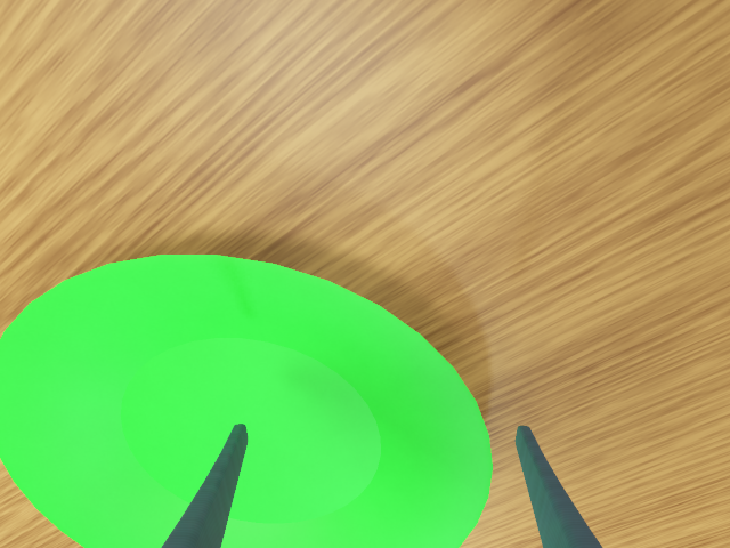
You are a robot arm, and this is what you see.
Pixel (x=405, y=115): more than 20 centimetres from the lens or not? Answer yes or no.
no
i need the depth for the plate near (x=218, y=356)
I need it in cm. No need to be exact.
Approximately 16 centimetres.
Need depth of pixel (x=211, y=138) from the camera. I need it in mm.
125 millimetres or so.
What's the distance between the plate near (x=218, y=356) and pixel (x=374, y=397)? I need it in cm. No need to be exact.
Best guess: 5 centimetres.
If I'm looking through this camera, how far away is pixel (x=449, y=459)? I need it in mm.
158 millimetres from the camera.
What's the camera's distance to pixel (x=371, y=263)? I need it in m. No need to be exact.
Maybe 0.14 metres.
